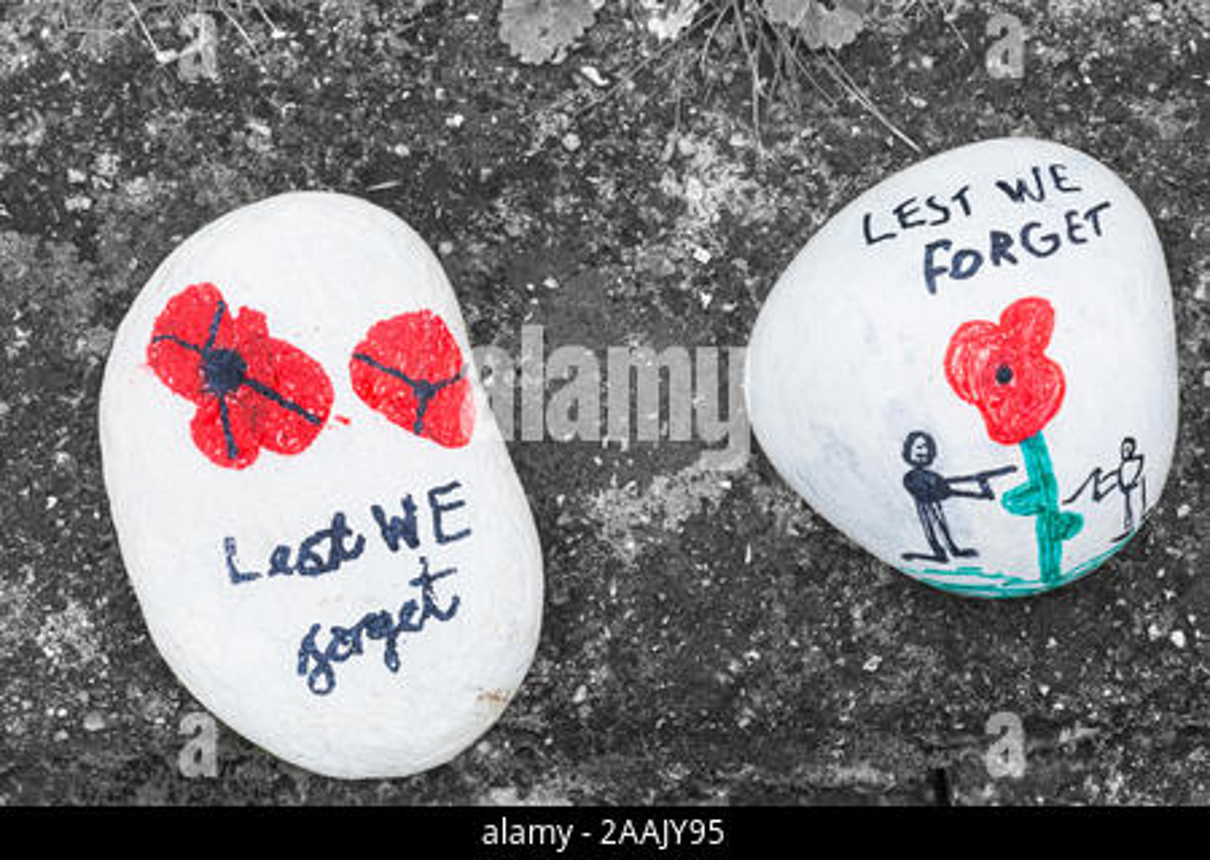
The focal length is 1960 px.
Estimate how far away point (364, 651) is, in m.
0.33
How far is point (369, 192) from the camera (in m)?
0.35
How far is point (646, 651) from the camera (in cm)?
34.9
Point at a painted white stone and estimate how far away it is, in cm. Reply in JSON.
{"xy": [305, 490], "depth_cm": 32.4}
